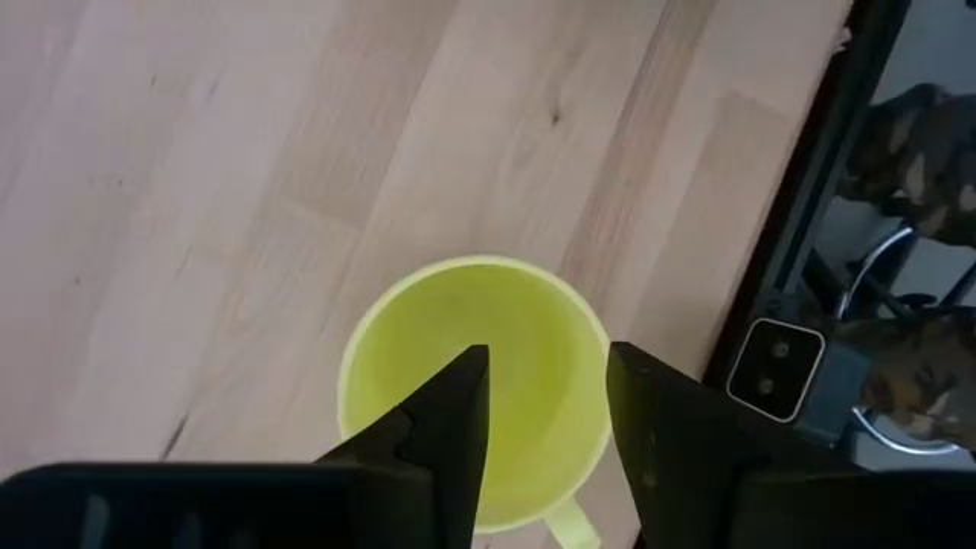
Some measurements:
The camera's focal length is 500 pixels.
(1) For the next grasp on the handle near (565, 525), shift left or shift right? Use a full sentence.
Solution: In the photo, the handle near (565, 525) is found to the right of the gripper.
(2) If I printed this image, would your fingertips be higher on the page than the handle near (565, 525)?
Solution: Yes.
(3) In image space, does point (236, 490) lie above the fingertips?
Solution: No.
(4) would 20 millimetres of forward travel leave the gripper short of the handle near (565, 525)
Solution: Yes
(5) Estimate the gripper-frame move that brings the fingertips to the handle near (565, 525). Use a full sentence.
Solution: The hand-frame displacement from the fingertips to the handle near (565, 525) is 15 millimetres to the right, 82 millimetres down and 34 millimetres forward.
